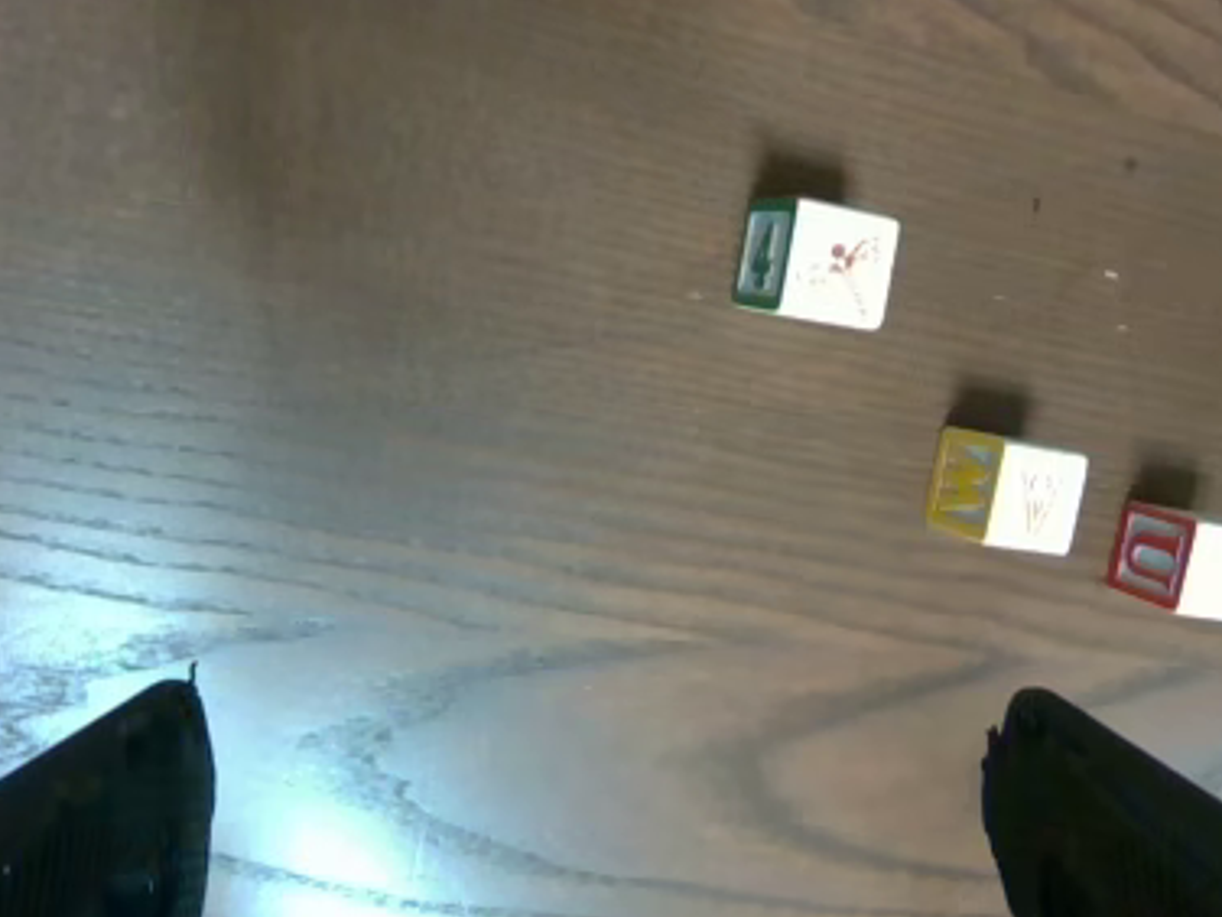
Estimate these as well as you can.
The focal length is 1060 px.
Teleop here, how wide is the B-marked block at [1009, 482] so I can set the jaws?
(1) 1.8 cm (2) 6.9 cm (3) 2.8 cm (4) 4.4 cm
3
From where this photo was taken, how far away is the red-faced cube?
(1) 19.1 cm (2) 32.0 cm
2
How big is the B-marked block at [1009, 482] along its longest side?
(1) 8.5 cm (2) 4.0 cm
2
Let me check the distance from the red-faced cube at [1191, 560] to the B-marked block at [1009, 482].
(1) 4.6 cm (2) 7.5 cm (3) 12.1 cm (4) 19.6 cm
2
